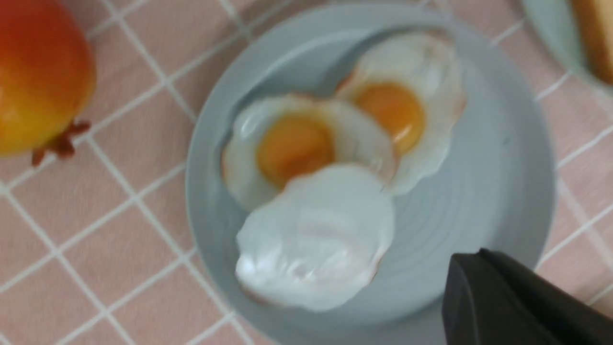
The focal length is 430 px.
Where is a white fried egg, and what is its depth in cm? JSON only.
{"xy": [403, 83], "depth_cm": 21.6}
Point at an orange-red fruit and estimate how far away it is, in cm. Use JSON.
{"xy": [48, 65], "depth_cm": 18.1}
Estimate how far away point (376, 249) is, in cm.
19.0
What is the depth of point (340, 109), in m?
0.212
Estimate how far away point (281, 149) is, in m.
0.212
